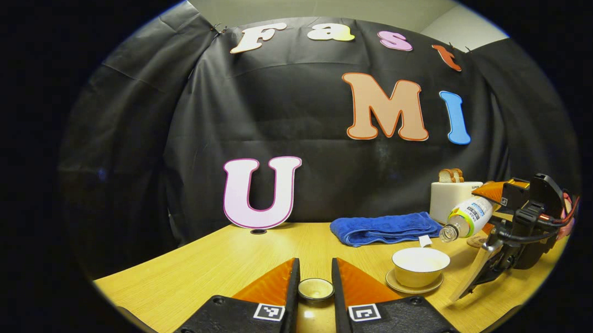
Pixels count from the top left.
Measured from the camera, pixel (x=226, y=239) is 42.0 cm away.
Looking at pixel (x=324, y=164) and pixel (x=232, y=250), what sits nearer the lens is pixel (x=232, y=250).
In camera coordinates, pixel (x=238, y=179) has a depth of 59.3 cm.
